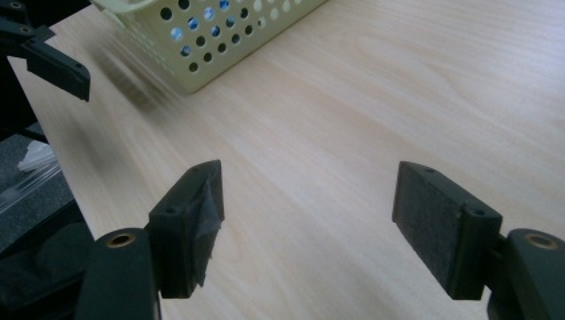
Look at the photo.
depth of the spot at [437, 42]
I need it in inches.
It's roughly 9.2 inches from the lens.
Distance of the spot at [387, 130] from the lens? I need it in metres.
Depth: 0.195 metres.
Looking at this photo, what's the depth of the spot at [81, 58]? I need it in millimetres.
It's 332 millimetres away.
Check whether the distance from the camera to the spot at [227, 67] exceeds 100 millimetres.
yes
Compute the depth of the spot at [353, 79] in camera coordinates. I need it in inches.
Looks like 9.0 inches.
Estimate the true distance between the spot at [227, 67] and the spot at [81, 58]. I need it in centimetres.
The distance is about 19.9 centimetres.
